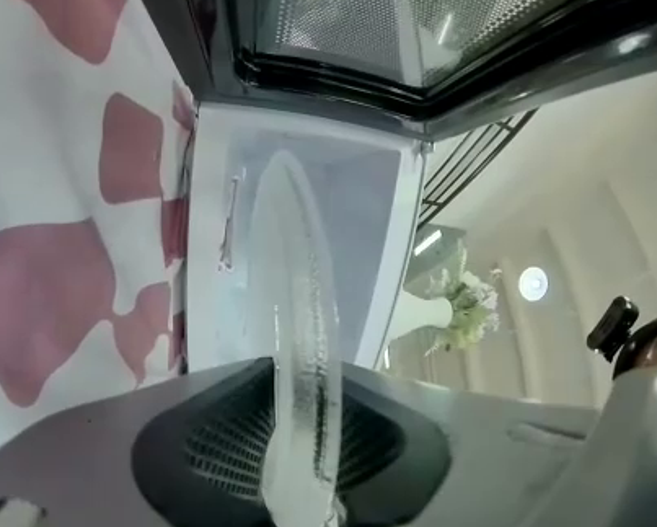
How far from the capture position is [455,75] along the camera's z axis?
146mm

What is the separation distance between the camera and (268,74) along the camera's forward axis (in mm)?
146

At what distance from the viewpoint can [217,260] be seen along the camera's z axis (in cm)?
23.5

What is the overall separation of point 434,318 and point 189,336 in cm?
41.0

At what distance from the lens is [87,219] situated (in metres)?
0.08

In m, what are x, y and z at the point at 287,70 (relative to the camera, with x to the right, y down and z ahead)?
(-0.026, -0.141, 0.148)

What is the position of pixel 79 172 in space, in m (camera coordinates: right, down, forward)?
(-0.106, -0.038, 0.069)

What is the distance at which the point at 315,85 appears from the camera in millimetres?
159

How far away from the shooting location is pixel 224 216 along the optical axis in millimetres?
222

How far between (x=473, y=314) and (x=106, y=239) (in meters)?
0.53

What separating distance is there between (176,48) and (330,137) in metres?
0.16

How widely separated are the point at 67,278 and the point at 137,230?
2.71 inches

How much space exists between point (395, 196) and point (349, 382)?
21.8cm

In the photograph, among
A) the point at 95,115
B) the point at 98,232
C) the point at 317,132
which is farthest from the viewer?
the point at 317,132

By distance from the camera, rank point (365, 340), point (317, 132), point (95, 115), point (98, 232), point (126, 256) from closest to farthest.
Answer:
point (95, 115) → point (98, 232) → point (126, 256) → point (317, 132) → point (365, 340)

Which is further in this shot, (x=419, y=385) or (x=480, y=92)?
(x=480, y=92)

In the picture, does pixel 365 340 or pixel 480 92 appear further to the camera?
pixel 365 340

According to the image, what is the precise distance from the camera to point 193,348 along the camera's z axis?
9.95 inches

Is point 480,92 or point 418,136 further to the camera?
point 418,136

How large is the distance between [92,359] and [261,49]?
0.22 metres

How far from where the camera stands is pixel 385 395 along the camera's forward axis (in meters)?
0.08

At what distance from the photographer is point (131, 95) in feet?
0.30

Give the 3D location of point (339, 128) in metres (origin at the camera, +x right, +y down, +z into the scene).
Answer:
(0.014, -0.131, 0.220)
